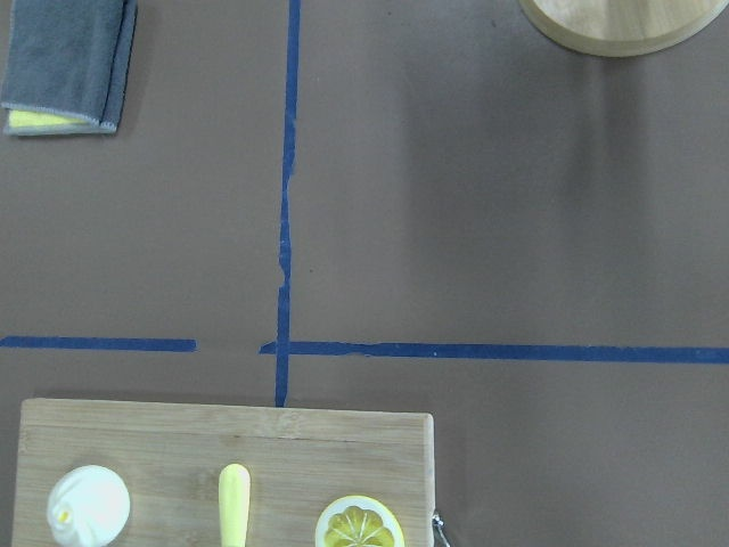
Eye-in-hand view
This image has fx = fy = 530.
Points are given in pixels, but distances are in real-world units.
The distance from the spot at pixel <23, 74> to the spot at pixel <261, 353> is 33.9 centimeters.
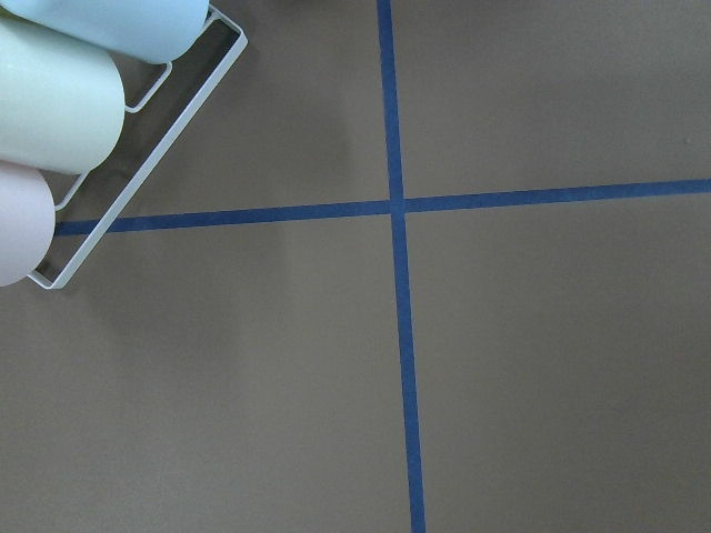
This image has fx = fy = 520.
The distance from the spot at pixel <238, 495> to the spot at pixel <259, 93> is 28.5 centimeters.
